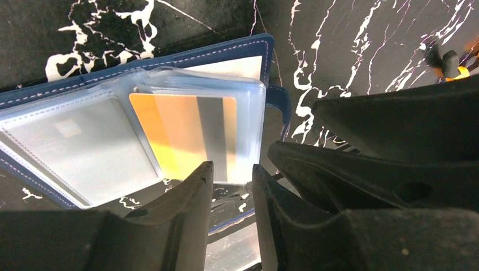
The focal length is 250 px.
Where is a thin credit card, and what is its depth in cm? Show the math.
Location: (188, 121)
Endpoints: (146, 136), (236, 139)
Size in the image = √((236 - 146)² + (139 - 136)²) = 90 px
Real size ≈ 5.4 cm
Depth = focal length · real size / size in the image = 250 · 5.4 / 90 = 15.0 cm
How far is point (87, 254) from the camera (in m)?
0.032
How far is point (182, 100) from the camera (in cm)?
12.8
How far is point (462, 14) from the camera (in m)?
0.215
